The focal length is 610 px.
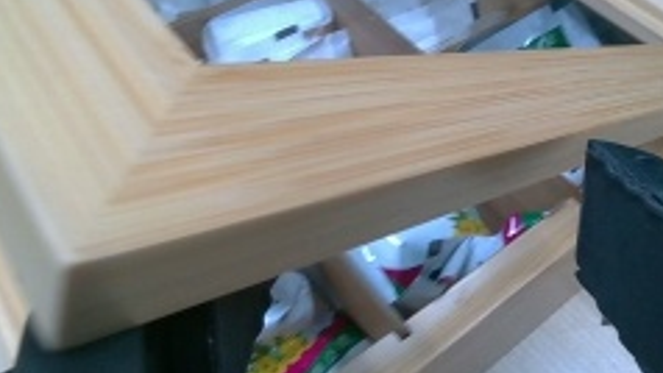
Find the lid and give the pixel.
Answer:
(246, 154)

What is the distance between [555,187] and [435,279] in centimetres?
4.8

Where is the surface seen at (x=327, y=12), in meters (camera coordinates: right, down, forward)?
(-0.001, -0.071, 0.245)

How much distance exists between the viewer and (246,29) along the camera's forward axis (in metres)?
0.23

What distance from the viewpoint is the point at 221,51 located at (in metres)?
0.23

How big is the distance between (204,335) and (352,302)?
101 millimetres

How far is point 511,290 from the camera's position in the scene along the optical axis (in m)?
0.16

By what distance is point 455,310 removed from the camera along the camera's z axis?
6.17 inches

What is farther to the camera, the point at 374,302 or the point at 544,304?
the point at 544,304

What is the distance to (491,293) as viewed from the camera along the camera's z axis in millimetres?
160

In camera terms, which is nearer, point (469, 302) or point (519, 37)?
point (469, 302)

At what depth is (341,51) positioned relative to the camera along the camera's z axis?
243 mm

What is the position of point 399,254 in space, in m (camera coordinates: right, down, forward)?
(0.020, 0.019, 0.176)

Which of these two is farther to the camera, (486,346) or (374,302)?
(486,346)

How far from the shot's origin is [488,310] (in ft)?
0.52

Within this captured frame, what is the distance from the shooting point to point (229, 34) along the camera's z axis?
0.23 m

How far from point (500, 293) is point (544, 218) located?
2.9 centimetres

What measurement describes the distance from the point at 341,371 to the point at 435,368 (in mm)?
28
